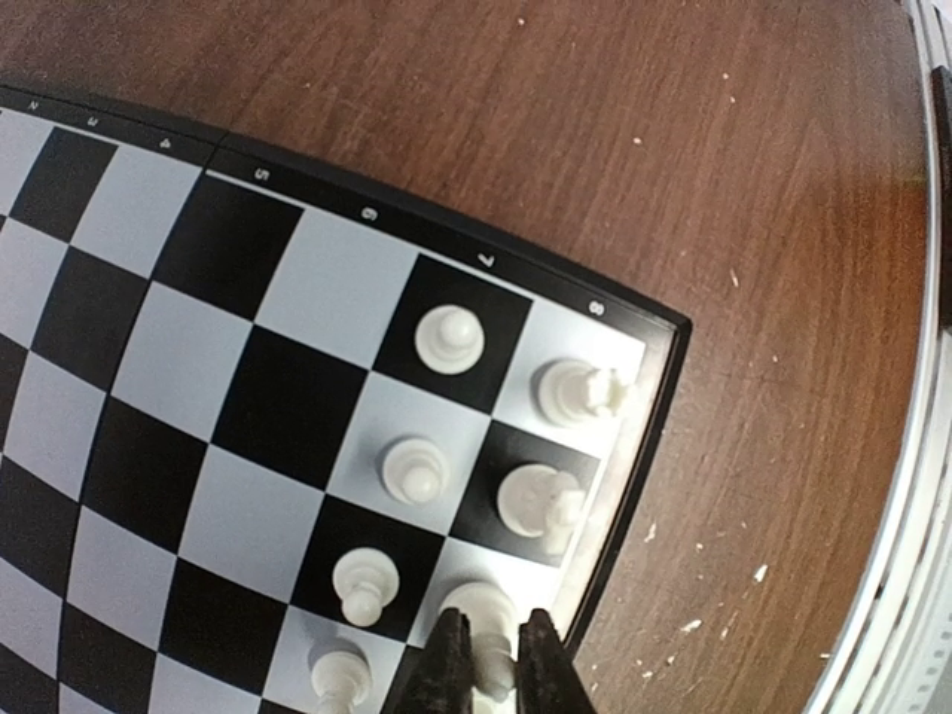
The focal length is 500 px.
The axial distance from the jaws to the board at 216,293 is 4.6 centimetres.
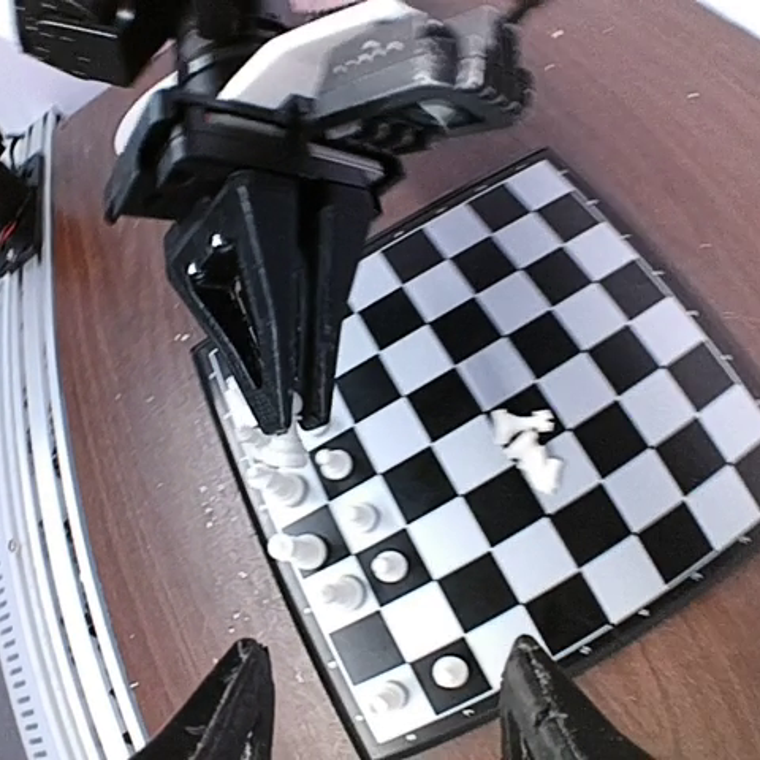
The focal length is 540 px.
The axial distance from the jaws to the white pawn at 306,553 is 14.7 centimetres.
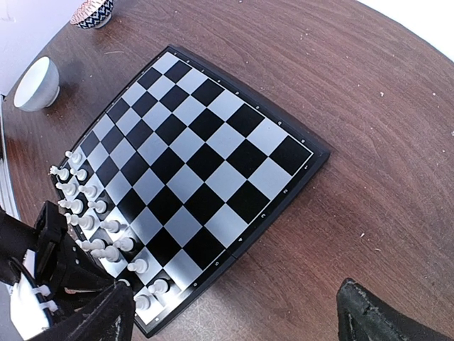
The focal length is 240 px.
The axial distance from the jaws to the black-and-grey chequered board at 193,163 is 17.6 centimetres.
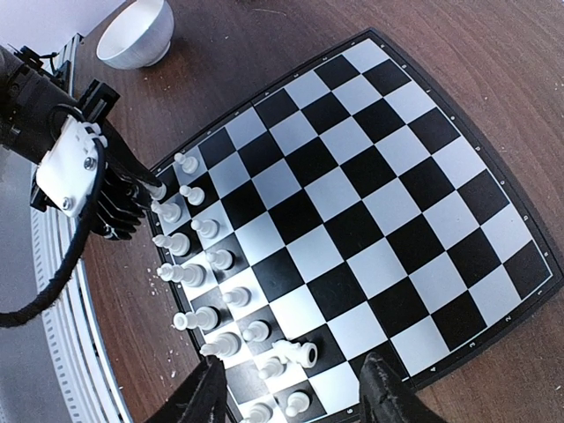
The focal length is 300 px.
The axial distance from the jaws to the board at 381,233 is 11.5 centimetres.
